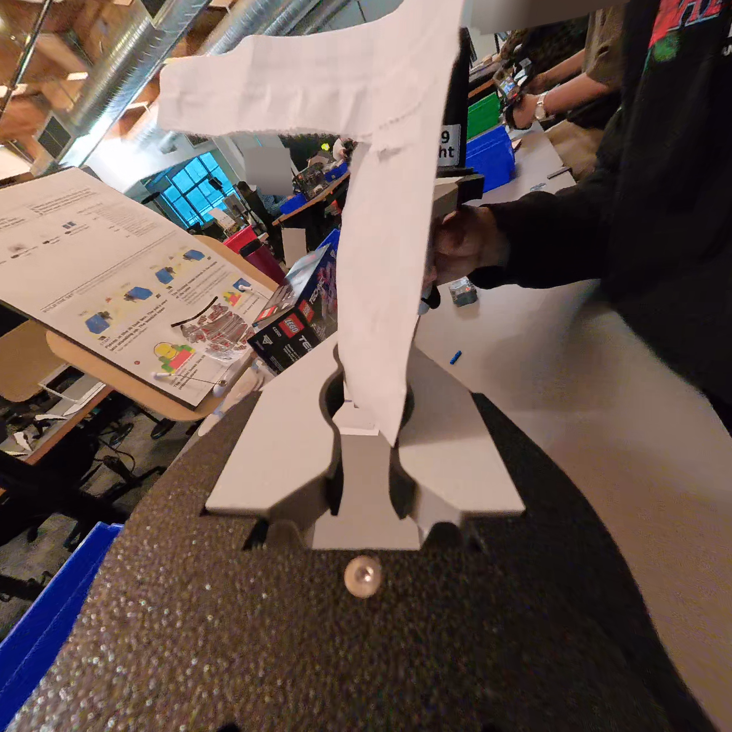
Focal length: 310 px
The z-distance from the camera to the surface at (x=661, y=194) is 25 centimeters.
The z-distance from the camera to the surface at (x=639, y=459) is 24 centimeters.
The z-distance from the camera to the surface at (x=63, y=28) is 360 centimeters.
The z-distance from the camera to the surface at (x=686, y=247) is 25 centimeters.
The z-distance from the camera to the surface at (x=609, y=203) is 31 centimeters.
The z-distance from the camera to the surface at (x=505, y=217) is 30 centimeters.
